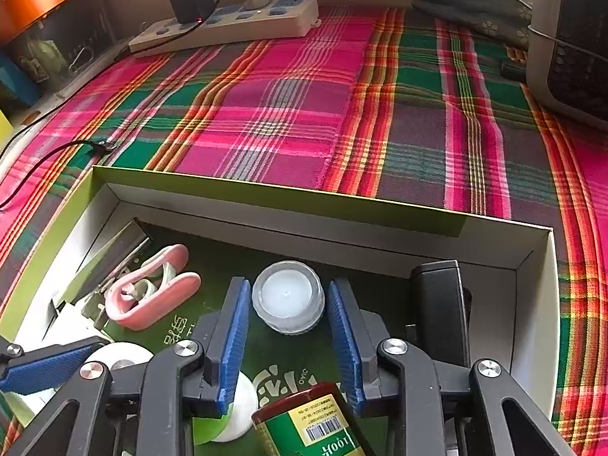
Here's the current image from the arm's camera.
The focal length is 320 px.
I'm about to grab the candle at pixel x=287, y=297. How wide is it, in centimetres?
About 2.9 cm across.

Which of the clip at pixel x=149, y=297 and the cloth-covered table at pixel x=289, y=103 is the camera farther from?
The cloth-covered table lies farther out.

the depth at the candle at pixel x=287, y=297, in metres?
Approximately 0.116 m.

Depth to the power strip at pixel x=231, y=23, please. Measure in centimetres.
Around 30.7 cm.

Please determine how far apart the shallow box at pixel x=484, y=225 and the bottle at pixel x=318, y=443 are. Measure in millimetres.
Roughly 93 mm.

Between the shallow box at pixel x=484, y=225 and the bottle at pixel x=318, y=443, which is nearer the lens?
The bottle is closer to the camera.

